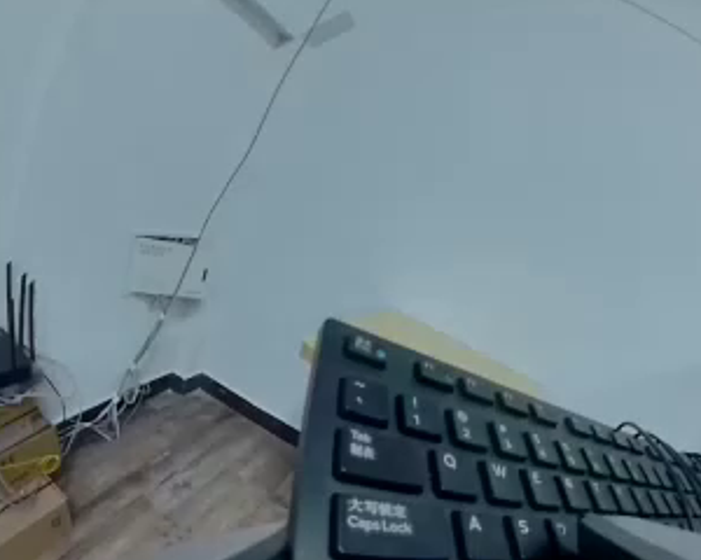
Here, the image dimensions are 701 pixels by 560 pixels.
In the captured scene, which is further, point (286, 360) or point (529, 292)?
point (286, 360)

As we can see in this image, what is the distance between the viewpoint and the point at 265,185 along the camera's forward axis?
4.499 ft

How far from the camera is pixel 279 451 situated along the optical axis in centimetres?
133.9

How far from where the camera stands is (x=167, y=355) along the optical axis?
1.377 meters

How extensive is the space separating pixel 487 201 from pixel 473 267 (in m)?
0.222

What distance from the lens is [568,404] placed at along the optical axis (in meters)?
1.001

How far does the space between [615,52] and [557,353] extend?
1.114 meters

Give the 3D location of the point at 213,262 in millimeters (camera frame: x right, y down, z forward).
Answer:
(-521, -74, 1392)

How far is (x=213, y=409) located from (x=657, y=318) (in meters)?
1.757

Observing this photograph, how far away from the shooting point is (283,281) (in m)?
1.358

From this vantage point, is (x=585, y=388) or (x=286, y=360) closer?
(x=585, y=388)

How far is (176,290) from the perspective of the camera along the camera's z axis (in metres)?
1.269

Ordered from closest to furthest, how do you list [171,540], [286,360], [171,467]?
[171,540], [171,467], [286,360]

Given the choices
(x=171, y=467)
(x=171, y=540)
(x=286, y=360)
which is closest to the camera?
(x=171, y=540)

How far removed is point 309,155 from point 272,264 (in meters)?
0.419

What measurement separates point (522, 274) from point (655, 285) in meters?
0.476

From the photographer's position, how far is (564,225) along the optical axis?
1013 mm

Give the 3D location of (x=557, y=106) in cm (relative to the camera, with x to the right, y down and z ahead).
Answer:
(64.8, -61.9, 101.9)

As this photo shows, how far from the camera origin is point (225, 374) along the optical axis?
1.472 meters

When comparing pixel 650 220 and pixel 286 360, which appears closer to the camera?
pixel 650 220

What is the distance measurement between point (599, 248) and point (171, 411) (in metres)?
1.683

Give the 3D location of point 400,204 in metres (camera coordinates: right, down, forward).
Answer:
(0.162, -0.259, 1.200)

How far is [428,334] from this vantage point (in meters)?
1.069
